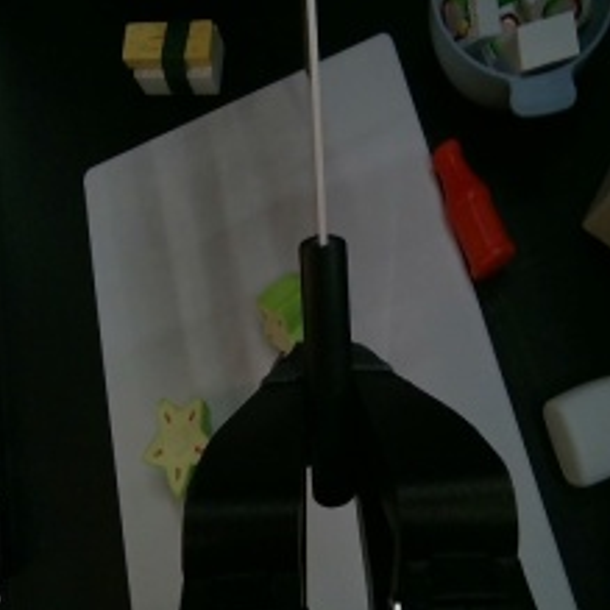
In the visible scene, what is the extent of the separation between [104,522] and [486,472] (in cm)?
31.4

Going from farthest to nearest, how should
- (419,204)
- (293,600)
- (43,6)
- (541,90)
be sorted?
(43,6) → (419,204) → (541,90) → (293,600)

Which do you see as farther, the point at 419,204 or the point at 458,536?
the point at 419,204

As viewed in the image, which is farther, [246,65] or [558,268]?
[246,65]

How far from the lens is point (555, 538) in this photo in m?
0.276

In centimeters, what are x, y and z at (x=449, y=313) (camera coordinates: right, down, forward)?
(10.4, 0.4, 31.6)

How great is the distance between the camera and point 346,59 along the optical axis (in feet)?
1.219

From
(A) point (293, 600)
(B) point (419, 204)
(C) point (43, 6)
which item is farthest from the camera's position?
(C) point (43, 6)

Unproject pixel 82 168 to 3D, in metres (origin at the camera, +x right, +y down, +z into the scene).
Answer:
(-0.198, -0.091, 0.386)

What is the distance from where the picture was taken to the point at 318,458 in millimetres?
107

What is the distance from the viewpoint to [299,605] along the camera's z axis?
0.068 m

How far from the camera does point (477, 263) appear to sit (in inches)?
12.00

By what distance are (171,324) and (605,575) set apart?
12.63 inches

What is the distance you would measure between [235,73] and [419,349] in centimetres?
23.8

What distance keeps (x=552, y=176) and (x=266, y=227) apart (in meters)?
0.220

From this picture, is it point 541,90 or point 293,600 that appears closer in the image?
point 293,600

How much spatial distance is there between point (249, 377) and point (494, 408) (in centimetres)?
17.3

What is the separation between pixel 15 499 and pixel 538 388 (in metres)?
0.387

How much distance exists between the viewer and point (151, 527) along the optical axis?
1.011ft

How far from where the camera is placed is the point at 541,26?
27.6 centimetres

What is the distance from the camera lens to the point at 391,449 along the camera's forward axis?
8.1 centimetres

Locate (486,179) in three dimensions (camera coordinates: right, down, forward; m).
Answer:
(0.139, -0.072, 0.334)

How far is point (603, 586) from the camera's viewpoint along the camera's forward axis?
267mm
